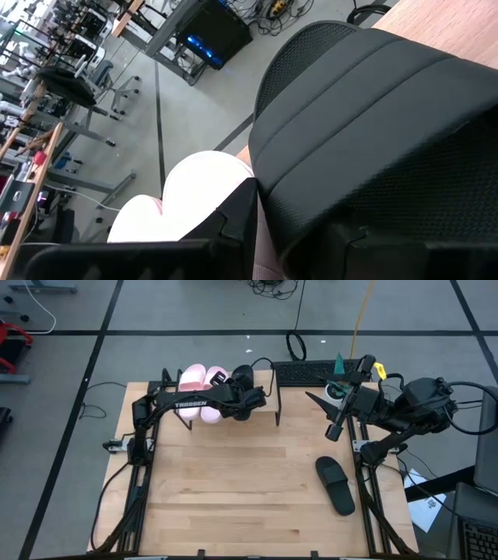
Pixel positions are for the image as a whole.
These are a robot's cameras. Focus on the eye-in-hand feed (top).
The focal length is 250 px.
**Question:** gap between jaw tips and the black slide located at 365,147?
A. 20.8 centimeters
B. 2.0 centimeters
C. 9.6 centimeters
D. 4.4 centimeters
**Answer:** D.

